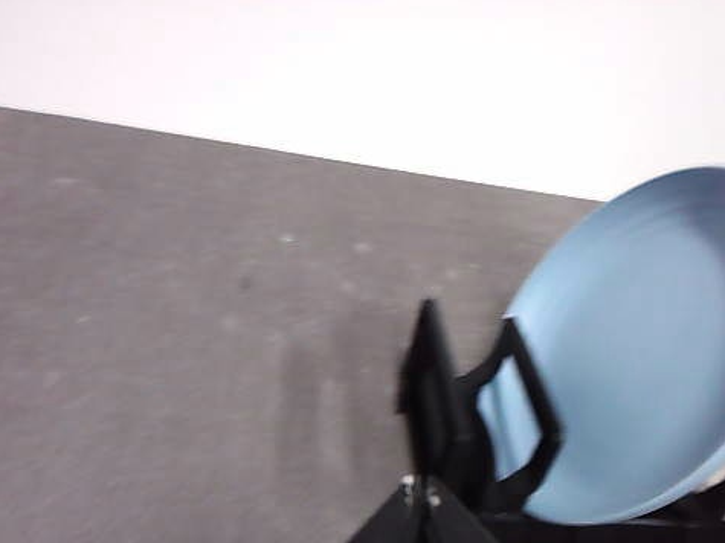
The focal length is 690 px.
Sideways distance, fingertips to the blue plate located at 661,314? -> right 5.2 in
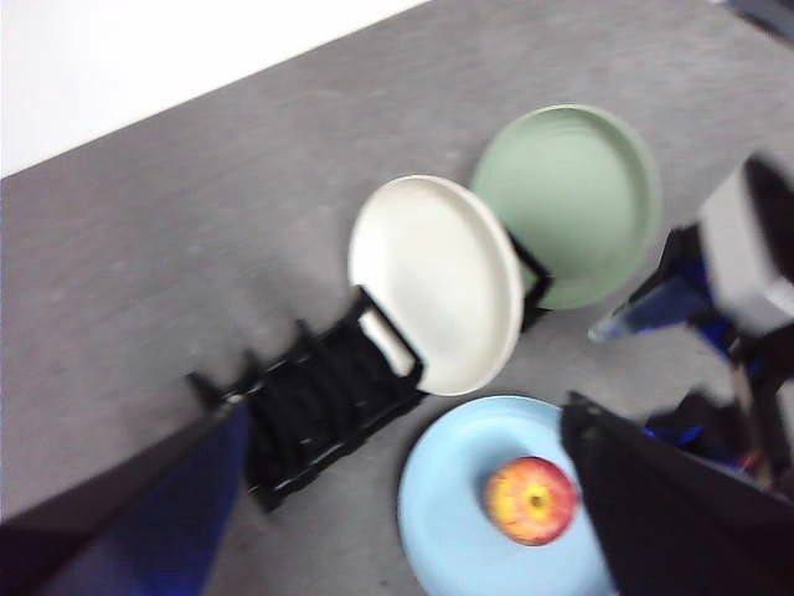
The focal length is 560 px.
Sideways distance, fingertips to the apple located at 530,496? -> right 3.9 in
